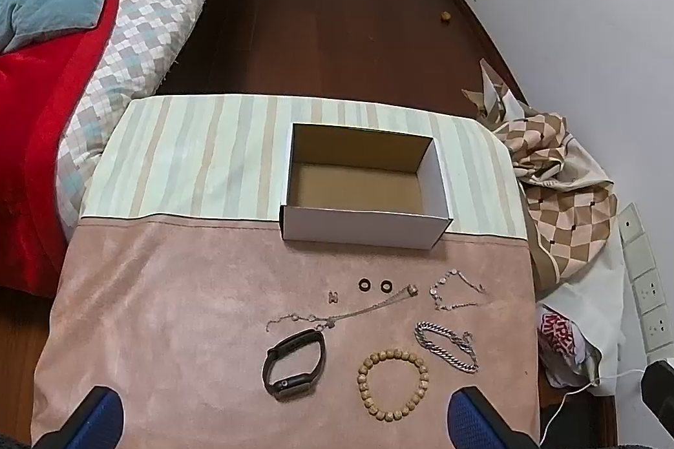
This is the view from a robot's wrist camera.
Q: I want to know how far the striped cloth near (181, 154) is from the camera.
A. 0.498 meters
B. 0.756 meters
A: A
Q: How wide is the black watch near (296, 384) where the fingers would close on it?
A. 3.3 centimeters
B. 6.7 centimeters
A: B
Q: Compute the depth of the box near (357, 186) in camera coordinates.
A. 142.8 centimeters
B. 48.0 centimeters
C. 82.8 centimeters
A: B
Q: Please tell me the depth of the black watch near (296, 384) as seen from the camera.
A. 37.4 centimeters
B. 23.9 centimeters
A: A
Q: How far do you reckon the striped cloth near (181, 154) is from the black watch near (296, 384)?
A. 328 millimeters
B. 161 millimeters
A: A
